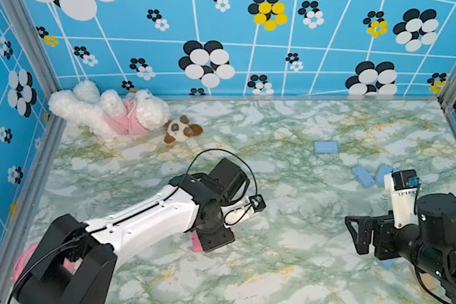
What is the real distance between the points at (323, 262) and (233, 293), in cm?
21.1
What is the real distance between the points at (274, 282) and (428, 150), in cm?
56.7
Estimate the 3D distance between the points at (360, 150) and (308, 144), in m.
0.141
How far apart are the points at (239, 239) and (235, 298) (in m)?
0.132
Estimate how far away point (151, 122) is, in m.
1.056
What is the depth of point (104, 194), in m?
1.019
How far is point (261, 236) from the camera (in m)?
0.948
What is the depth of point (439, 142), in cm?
111.8
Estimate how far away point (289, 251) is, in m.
0.922
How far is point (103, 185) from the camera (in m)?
1.042
